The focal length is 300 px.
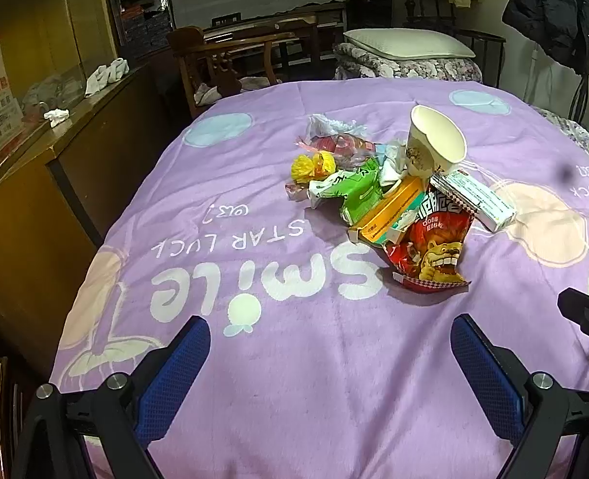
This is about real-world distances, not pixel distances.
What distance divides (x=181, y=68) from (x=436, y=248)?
1300 millimetres

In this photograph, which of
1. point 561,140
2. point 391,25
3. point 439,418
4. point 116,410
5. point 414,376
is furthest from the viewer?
point 391,25

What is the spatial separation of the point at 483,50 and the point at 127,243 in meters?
2.057

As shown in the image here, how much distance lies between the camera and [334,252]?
300mm

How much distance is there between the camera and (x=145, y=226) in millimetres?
378

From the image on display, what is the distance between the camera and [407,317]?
23.7 centimetres

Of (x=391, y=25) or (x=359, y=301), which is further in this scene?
(x=391, y=25)

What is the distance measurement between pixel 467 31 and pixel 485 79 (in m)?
0.356

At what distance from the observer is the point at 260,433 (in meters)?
0.190

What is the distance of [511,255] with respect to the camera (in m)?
0.252

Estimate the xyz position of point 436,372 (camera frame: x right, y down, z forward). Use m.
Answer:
(0.106, 0.104, 0.196)

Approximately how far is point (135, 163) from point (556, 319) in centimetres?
85.1

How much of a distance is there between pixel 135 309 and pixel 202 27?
3.223 meters

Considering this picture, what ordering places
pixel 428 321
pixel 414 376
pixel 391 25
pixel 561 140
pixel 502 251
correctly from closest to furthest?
pixel 414 376
pixel 428 321
pixel 502 251
pixel 561 140
pixel 391 25

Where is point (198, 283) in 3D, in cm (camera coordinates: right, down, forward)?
(-10.1, 4.5, 29.9)

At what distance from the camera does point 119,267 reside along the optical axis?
334 millimetres

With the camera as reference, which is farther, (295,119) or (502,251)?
(295,119)

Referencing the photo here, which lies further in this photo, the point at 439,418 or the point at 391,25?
the point at 391,25

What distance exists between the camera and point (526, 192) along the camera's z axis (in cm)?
31.7

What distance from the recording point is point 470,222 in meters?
0.234

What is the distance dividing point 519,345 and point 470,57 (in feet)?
5.707

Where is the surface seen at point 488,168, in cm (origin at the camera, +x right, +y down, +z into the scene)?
(28.0, -10.4, 36.1)

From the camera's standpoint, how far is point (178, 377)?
0.086 meters
